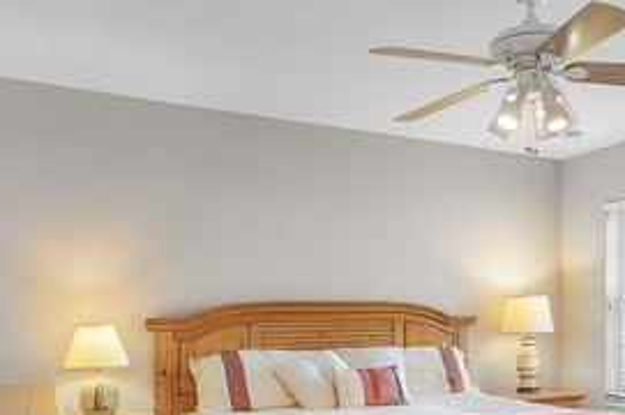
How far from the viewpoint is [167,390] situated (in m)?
4.17

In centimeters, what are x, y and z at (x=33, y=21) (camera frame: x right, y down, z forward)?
(-108, -73, 339)

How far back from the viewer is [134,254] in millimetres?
4294

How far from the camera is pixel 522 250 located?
5244 millimetres

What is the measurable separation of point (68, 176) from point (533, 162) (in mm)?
3208

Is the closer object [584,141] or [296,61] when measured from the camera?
[296,61]

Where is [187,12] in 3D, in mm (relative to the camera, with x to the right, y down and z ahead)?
(-452, -756, 3155)

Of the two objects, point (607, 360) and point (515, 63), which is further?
point (607, 360)

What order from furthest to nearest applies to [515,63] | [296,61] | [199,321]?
[199,321] > [296,61] > [515,63]

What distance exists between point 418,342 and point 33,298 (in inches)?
88.8

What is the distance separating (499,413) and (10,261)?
263 centimetres

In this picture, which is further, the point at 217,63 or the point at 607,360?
the point at 607,360

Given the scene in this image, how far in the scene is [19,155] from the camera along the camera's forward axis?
417cm

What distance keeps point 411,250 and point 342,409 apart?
150 cm

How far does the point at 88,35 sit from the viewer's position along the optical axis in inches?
138

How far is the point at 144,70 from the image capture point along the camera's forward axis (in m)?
3.92

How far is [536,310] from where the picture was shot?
188 inches

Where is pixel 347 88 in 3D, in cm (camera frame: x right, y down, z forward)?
(22, -62, 398)

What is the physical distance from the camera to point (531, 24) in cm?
245

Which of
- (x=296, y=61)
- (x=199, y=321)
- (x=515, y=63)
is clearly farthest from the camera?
(x=199, y=321)

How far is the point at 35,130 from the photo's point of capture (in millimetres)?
4211

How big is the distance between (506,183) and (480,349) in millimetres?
1280

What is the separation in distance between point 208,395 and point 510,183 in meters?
2.73
